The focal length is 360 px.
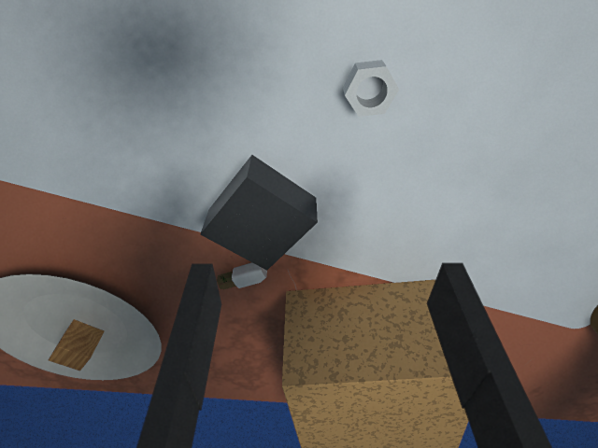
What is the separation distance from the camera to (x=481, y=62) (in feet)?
0.65

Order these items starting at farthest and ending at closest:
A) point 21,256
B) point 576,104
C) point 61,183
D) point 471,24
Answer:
point 21,256 > point 61,183 > point 576,104 > point 471,24

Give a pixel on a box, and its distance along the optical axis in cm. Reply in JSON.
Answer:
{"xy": [368, 369], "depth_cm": 25.1}

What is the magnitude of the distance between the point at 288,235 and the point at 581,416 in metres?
0.51

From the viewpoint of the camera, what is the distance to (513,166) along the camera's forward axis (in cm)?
23.8

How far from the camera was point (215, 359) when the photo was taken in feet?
1.28

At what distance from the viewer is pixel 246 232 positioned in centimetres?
23.8

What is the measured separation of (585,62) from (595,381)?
392 mm

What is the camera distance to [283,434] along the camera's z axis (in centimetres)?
229.0

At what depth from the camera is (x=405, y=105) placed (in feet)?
0.70

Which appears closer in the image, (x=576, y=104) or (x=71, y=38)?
(x=71, y=38)

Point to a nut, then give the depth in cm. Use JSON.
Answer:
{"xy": [377, 101], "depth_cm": 20.4}

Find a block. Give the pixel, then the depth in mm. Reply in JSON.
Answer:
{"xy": [260, 215], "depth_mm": 229}

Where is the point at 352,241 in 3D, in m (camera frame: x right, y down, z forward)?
(0.042, 0.014, 0.280)

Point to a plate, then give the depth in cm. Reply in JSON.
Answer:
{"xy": [54, 310], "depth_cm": 33.1}

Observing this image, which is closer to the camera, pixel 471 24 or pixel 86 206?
pixel 471 24

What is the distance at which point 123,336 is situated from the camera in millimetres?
356

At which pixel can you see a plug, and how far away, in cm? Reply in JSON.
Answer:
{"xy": [242, 276], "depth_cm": 28.7}

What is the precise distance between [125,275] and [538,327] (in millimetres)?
390

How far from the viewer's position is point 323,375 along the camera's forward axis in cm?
25.1

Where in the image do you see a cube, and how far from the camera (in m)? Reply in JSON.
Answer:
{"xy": [77, 345], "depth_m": 0.326}

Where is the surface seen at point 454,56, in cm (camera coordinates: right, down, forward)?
(8.6, -9.2, 19.6)

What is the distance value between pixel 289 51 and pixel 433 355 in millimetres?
220
